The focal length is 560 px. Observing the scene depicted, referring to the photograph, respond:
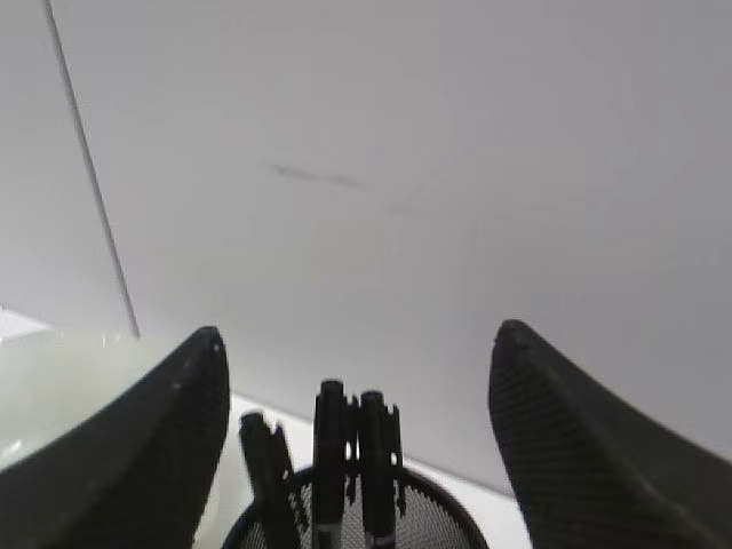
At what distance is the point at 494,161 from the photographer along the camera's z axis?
0.225 m

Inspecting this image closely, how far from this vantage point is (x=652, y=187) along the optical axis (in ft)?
0.668

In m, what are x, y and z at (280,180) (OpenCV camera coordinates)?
(-0.043, -0.036, 0.275)

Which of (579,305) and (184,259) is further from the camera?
(184,259)

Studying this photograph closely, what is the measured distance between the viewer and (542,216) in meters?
0.226

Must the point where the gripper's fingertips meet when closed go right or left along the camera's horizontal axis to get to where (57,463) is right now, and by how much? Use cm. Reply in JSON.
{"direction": "left", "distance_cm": 3.8}

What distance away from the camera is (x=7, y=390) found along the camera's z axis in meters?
0.357

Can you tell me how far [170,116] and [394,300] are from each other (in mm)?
146

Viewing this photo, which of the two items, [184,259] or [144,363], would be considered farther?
[144,363]

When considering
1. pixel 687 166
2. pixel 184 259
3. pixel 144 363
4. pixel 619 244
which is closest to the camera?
pixel 687 166

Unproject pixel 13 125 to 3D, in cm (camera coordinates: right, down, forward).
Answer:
(-21.7, -7.8, 34.6)

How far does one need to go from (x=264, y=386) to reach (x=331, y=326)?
0.079 m

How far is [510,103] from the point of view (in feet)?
0.693

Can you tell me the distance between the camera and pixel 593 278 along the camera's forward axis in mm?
229

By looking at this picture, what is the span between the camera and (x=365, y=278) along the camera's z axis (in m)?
0.281

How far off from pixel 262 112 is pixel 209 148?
0.041 metres

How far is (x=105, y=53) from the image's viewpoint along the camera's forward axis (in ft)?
0.932

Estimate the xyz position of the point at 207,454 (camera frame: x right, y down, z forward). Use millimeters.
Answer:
(-30, 38, 106)

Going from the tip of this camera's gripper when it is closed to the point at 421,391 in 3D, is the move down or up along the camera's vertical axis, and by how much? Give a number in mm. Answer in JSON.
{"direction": "down", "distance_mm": 48}

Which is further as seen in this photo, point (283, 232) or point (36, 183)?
point (36, 183)

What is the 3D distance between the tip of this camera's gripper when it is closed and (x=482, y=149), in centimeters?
13.2

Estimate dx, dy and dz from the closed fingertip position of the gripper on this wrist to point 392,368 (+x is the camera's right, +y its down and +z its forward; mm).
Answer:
(14, 36, 179)

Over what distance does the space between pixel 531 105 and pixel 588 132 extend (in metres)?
0.023

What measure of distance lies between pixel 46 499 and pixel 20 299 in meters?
0.446

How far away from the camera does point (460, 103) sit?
220 mm

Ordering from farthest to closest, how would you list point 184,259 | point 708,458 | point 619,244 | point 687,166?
1. point 184,259
2. point 619,244
3. point 687,166
4. point 708,458

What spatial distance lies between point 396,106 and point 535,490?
16.8cm
